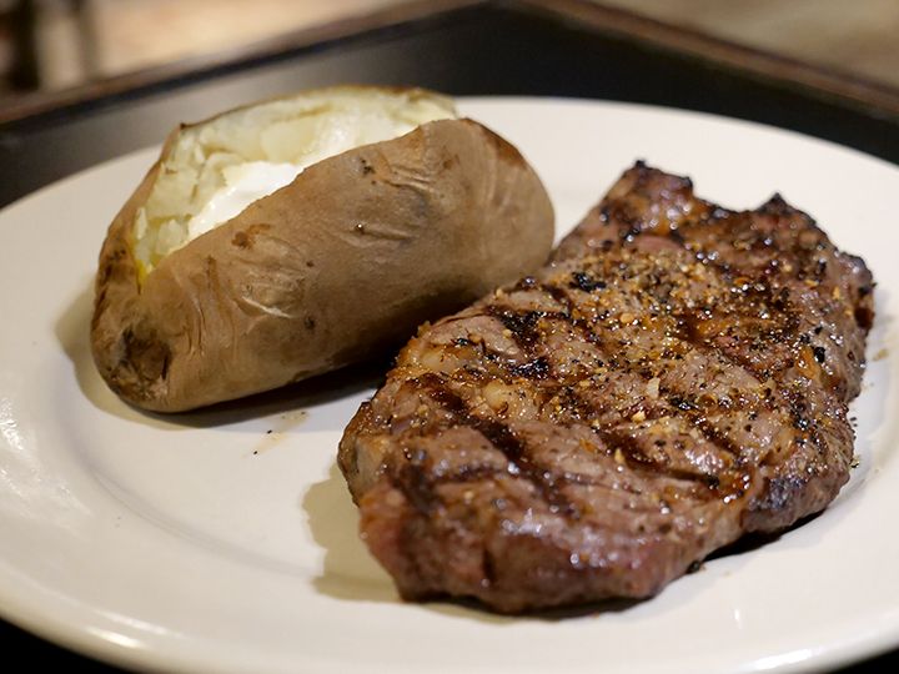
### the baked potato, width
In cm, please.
7.9 cm

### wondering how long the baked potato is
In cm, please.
13.5 cm

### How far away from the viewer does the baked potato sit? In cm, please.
49.8 cm

